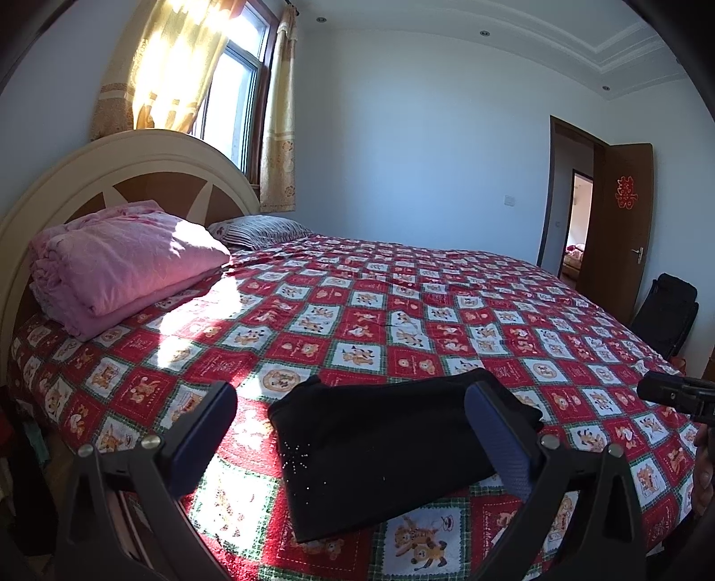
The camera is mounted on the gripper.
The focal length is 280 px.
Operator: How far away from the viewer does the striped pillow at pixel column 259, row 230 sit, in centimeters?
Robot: about 121.5 cm
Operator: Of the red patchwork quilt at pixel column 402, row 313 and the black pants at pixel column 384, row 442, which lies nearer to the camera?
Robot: the black pants
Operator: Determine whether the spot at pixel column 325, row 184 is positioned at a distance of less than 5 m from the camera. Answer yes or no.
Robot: yes
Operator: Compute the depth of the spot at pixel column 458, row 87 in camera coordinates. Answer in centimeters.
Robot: about 174.8 cm
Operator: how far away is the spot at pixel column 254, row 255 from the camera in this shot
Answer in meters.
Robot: about 1.009 m
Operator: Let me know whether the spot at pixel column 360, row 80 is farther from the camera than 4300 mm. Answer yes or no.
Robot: no
